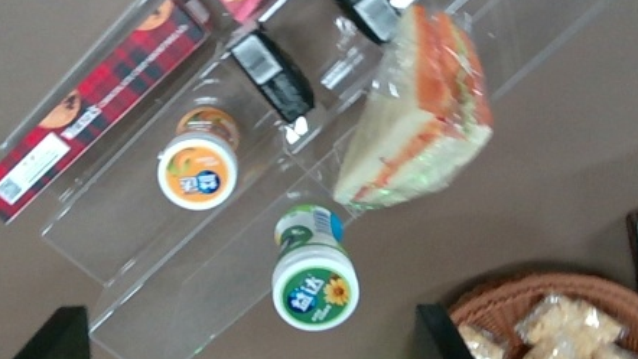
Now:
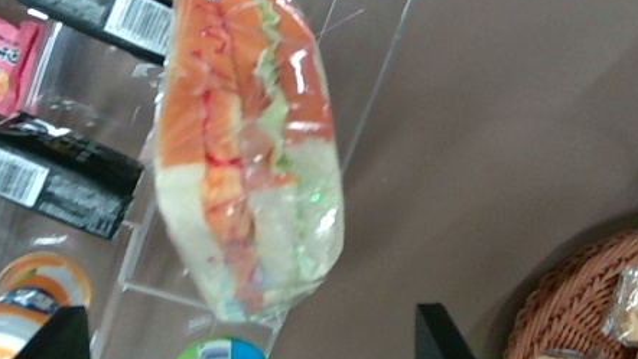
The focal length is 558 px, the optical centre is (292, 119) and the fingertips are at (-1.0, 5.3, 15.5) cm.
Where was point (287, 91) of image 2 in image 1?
[473, 98]
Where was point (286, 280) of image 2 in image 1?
[399, 187]
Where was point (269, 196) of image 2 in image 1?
[448, 141]
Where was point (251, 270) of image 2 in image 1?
[389, 174]
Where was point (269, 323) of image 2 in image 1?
[347, 212]
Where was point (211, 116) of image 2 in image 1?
[439, 93]
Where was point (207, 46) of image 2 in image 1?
[433, 54]
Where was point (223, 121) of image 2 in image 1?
[443, 98]
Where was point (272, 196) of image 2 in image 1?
[448, 142]
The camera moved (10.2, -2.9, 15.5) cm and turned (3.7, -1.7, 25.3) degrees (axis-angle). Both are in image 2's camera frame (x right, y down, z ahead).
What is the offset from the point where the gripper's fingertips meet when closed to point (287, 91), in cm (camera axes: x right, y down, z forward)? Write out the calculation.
Match in image 1: (473, 98)
Lens distortion: small
With the camera's turn undone = (473, 98) rotated by (-3.7, 1.7, -25.3) degrees = (471, 54)
Shift in x = 471 - 287 = 184 px
Pixels from centre = 471 - 292 = 179 px
Depth = (focal length * move right - pixels from centre * move ahead) / shift = (558 * 10.2 - 179 * 15.5) / 184 = (5691.6 - 2774.5) / 184 = 2917.1 / 184 = 15.9 cm
Right of the camera = (x - centre x) * depth / focal length = (287 - 292) * 15.9 / 558 = -0.1 cm
Down from the camera = (y - centre y) * depth / focal length = (91 - 119) * 15.9 / 558 = -0.8 cm
From the fingertips = (right, down, depth) - fingertips = (-0.1, -0.8, 15.9) - (-1.0, 5.3, 15.5) = (0.9, -6.1, 0.4) cm
Between the fingers? no
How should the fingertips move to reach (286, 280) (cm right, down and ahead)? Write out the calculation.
Match in image 1: (399, 187)
Lens distortion: small
With the camera's turn undone = (399, 187) rotated by (-3.7, 1.7, -25.3) degrees = (444, 166)
Shift in x = 444 - 286 = 158 px
Pixels from centre = 444 - 292 = 152 px
Depth = (focal length * move right - pixels from centre * move ahead) / shift = (558 * 10.2 - 152 * 15.5) / 158 = (5691.6 - 2356) / 158 = 3335.6 / 158 = 21.1 cm
Right of the camera = (x - centre x) * depth / focal length = (286 - 292) * 21.1 / 558 = -0.2 cm
Down from the camera = (y - centre y) * depth / focal length = (280 - 119) * 21.1 / 558 = 6.1 cm
From the fingertips = (right, down, depth) - fingertips = (-0.2, 6.1, 21.1) - (-1.0, 5.3, 15.5) = (0.8, 0.8, 5.6) cm
Between the fingers? no
